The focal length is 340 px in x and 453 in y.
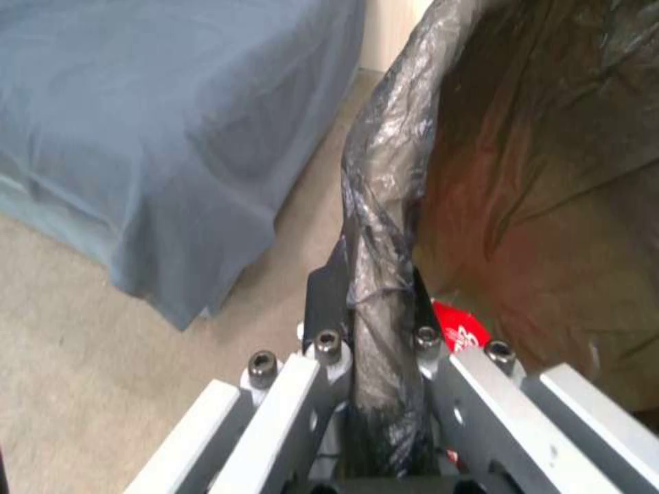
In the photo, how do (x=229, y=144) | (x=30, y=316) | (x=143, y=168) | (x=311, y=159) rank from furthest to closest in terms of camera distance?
(x=311, y=159) > (x=30, y=316) > (x=229, y=144) > (x=143, y=168)

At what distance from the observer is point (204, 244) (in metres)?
0.444

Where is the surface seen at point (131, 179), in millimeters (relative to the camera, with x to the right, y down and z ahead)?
(-220, -60, 376)

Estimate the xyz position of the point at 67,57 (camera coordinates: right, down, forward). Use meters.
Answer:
(-0.385, -0.215, 0.493)

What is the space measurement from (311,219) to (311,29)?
29.0cm

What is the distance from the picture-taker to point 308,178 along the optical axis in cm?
82.8

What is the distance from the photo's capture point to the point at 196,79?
0.446 metres

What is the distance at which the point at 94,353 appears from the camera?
23.83 inches

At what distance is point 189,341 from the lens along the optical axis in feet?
2.002

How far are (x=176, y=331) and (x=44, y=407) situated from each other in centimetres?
21.4

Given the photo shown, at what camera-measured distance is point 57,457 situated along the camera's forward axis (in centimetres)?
50.2

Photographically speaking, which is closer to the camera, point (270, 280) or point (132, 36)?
point (132, 36)

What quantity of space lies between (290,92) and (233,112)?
147mm

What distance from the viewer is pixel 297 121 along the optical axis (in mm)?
613

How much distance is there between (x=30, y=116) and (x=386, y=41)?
912mm

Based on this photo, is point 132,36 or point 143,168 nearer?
point 143,168

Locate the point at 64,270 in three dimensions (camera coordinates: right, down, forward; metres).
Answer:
(-0.557, 0.033, 0.704)

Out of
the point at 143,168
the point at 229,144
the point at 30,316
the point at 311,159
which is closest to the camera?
the point at 143,168

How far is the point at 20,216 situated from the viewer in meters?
0.748

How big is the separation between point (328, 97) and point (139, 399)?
55.8 centimetres

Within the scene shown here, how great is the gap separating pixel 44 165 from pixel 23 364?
0.334 m

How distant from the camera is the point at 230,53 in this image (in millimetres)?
490

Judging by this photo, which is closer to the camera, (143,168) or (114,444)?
(143,168)
